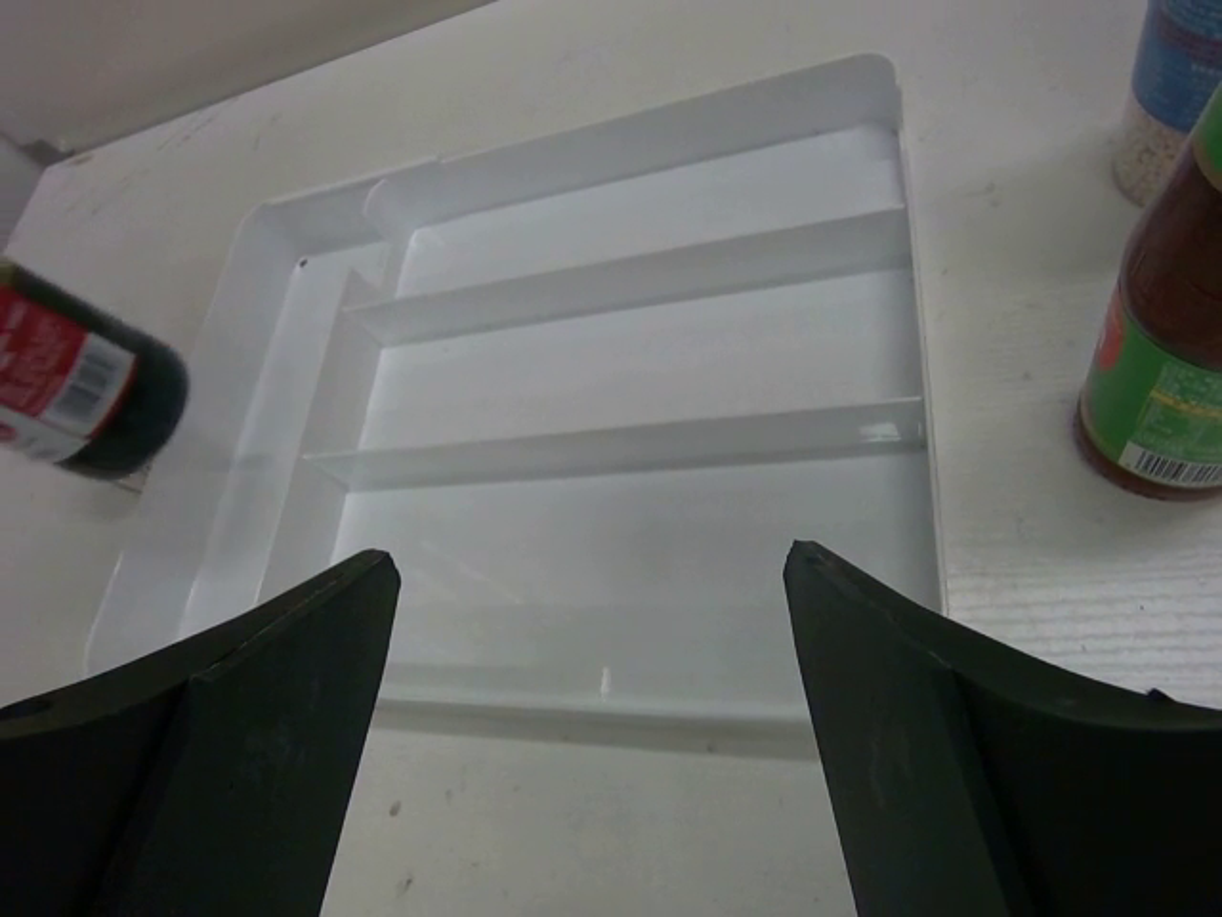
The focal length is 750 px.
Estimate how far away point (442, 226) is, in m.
0.41
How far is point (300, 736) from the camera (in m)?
0.10
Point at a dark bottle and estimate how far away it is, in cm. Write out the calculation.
Pixel: (90, 390)
Opposite edges: (29, 454), (104, 314)
Apparent span = √((104 − 29)² + (454 − 314)²) = 159 px
True span ≈ 6.0 cm
Distance = focal length × true span / apparent span = 750 × 6.0 / 159 = 28.3 cm
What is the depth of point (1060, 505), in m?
0.24
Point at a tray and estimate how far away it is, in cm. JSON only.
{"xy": [583, 367], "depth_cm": 33.8}
